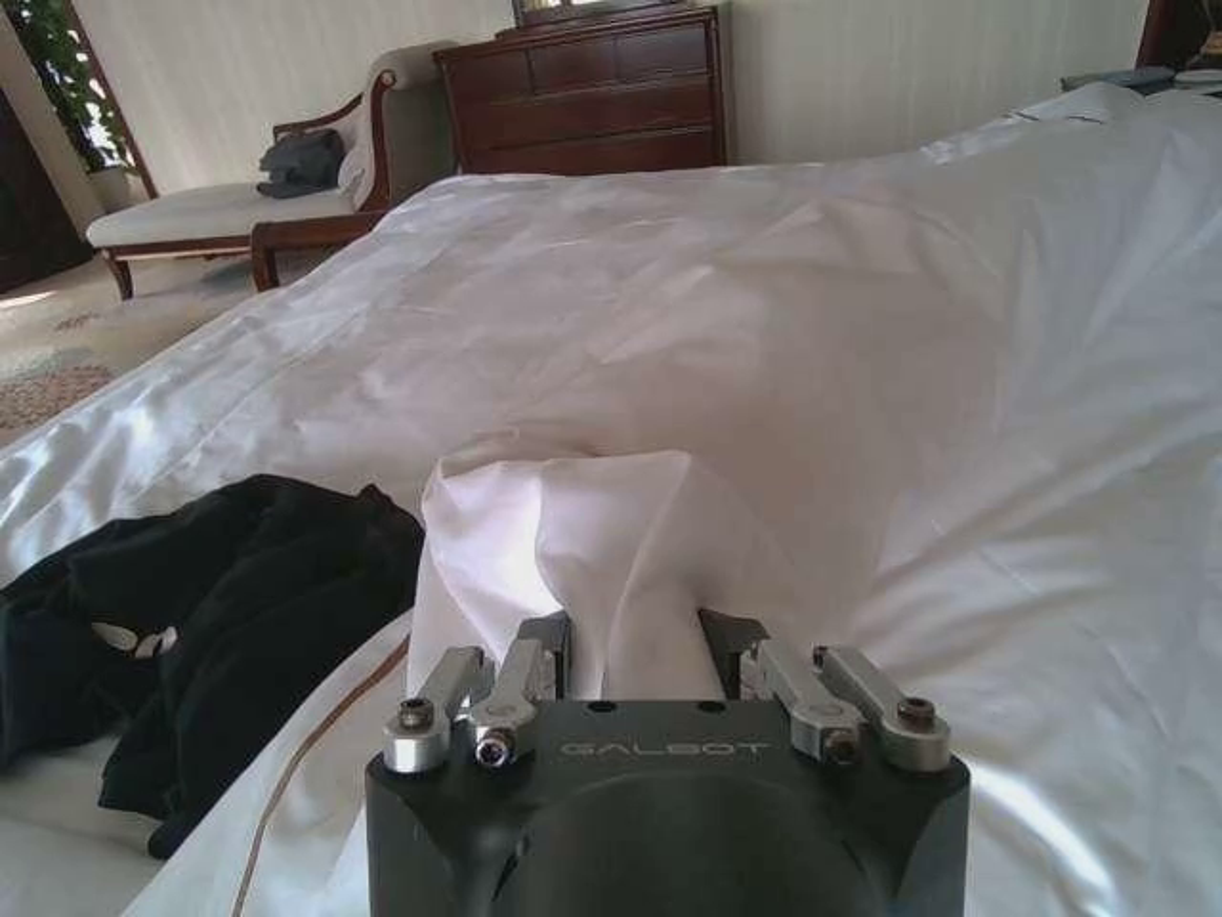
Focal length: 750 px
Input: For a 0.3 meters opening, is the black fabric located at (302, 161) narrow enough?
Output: no
